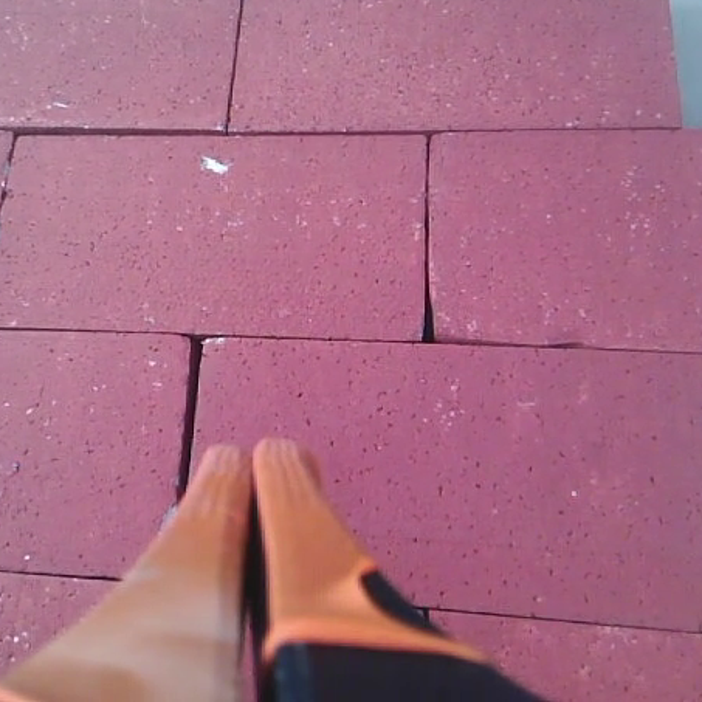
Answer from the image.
Exercise: find the lateral displacement from the fingertips to the propped dark-red paver at 515,481.
(A) right by 11.9 centimetres
(B) left by 11.9 centimetres

A

Fingertips: closer than 14 centimetres to the brick at 205,236?
(A) Yes
(B) No

B

Where along the depth axis is the propped dark-red paver at 515,481, counting from the camera?
(A) 34.8 centimetres
(B) 123.2 centimetres
(C) 18.5 centimetres
(D) 65.5 centimetres

A

